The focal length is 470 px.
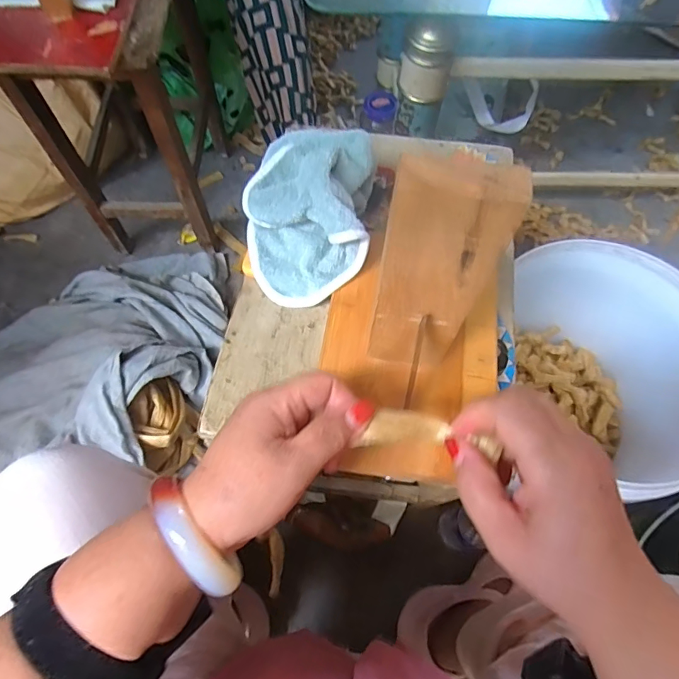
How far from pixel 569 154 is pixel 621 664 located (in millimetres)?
1203

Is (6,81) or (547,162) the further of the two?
(547,162)

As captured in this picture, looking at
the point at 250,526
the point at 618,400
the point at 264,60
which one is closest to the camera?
the point at 250,526

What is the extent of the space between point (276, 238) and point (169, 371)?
0.428 meters

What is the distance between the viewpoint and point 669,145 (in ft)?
3.804

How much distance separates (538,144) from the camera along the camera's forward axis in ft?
3.782

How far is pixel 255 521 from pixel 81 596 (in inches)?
3.28

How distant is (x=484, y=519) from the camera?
0.238 metres

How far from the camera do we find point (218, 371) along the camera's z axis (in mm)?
392

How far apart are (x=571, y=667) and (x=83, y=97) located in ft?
3.788

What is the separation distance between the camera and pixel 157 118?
679 millimetres

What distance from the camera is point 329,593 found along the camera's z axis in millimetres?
732

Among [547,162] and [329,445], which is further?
[547,162]

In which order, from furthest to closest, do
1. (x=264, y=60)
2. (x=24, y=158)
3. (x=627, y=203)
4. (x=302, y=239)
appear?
(x=627, y=203) → (x=24, y=158) → (x=264, y=60) → (x=302, y=239)

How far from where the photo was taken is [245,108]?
41.86 inches

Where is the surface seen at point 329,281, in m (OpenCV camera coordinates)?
(-0.008, -0.049, 0.401)

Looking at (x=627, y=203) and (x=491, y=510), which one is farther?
(x=627, y=203)

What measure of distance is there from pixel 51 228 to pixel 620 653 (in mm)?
1182

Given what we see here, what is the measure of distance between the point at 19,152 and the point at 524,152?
44.44 inches

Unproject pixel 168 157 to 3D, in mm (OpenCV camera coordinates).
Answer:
(-273, -291, 746)

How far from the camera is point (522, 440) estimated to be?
8.86 inches

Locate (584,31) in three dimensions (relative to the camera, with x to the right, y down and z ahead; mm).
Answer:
(659, -830, 1256)

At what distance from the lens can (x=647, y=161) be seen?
1140 mm
